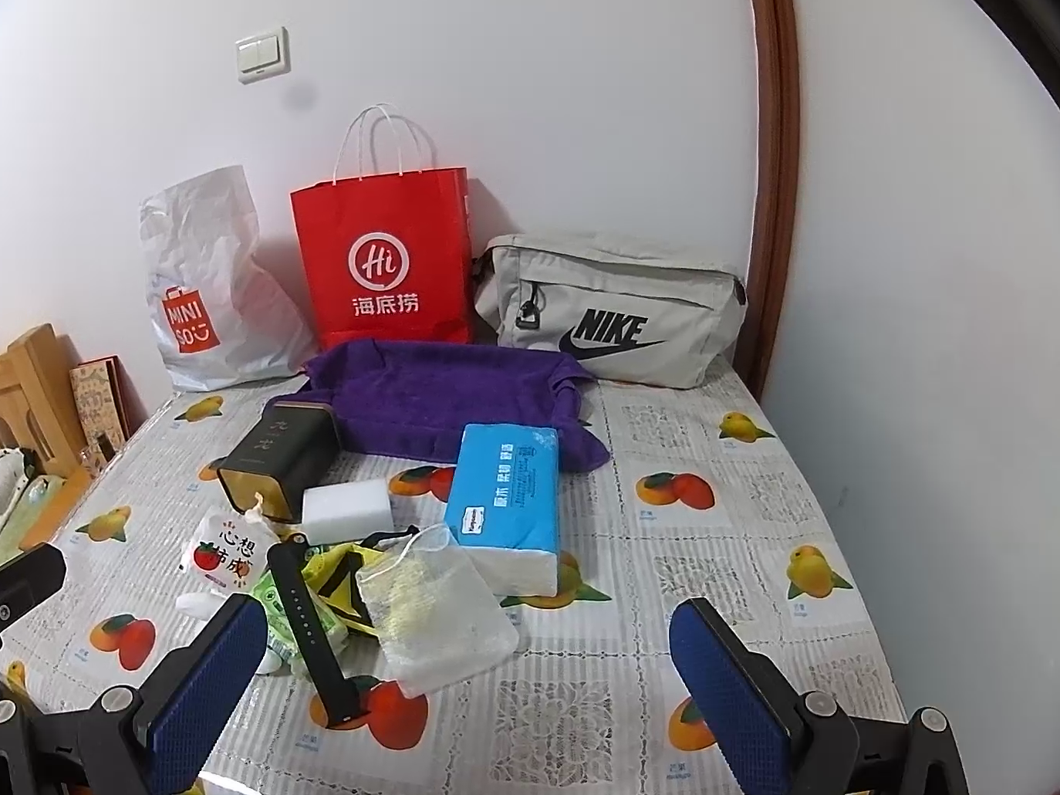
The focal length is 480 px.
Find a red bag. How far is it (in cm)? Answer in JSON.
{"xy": [383, 241], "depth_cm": 58.3}
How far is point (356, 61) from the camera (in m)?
0.510
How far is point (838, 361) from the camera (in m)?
0.515
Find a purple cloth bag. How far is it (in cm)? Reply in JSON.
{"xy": [401, 399], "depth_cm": 60.0}
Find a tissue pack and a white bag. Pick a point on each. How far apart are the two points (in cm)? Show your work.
Tissue pack: at (504, 492), depth ≈ 37.1 cm
White bag: at (225, 322), depth ≈ 57.1 cm
Difference in the image plane ≈ 42.1 cm
Depth difference = 57.1 - 37.1 = 20.0 cm
Total distance = √(difference in the image plane² + depth difference²) = √(42.1² + 20.0²) = 46.6 cm
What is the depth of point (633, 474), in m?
0.466
